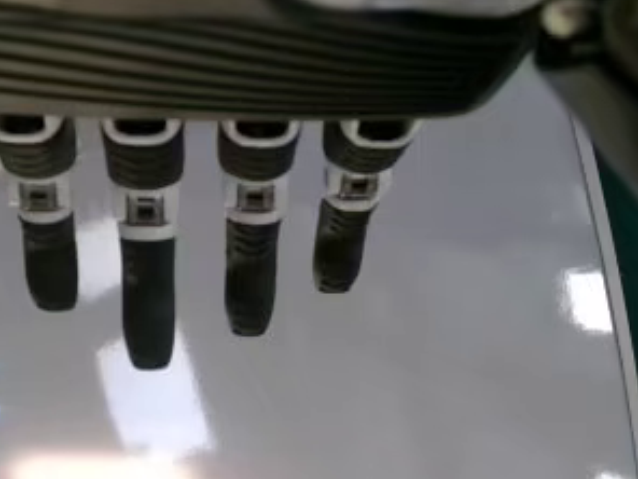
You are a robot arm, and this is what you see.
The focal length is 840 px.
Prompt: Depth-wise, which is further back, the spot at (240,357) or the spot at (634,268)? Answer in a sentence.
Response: My answer is the spot at (634,268).

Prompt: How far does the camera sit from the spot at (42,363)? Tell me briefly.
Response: About 51.7 cm.

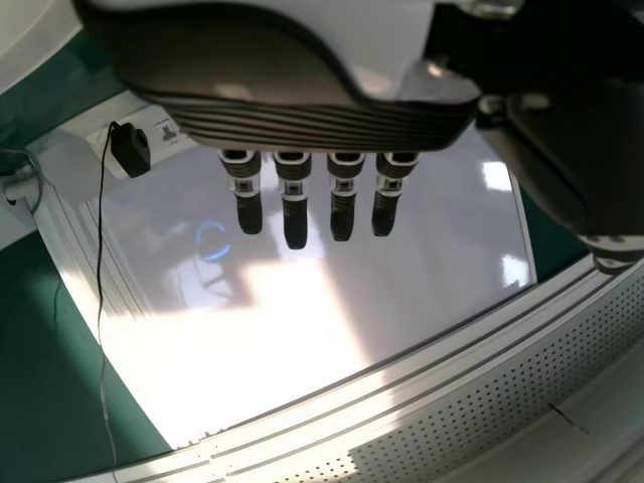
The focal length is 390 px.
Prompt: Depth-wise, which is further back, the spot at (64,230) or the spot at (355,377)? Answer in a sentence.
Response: My answer is the spot at (355,377).

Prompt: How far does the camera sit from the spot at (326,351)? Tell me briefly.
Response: About 62.6 cm.

